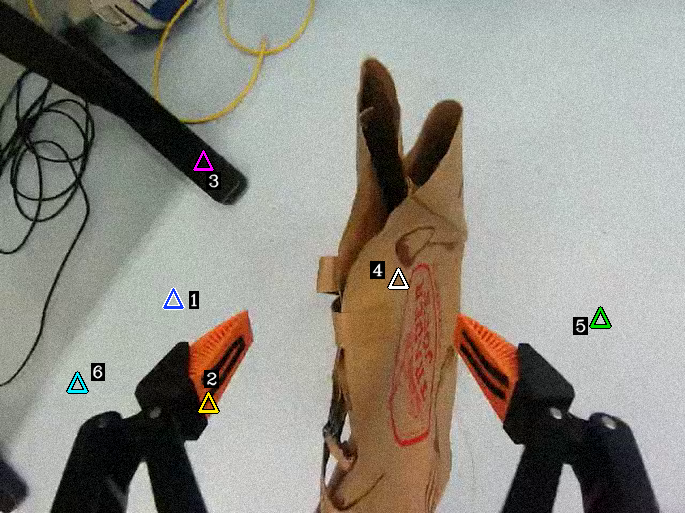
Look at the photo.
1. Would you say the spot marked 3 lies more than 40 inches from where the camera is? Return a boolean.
False
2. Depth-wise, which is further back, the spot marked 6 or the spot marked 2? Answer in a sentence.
That would be the spot marked 6.
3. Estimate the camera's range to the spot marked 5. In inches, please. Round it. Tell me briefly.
Close to 16 inches.
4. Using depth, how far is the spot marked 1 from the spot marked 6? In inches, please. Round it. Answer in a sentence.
The distance is about 12 inches.
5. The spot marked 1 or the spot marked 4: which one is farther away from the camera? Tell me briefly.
Probably the spot marked 1.
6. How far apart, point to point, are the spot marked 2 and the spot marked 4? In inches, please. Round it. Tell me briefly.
Roughly 5 inches in a straight line.
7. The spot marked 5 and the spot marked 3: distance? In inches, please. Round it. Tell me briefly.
Around 28 inches.
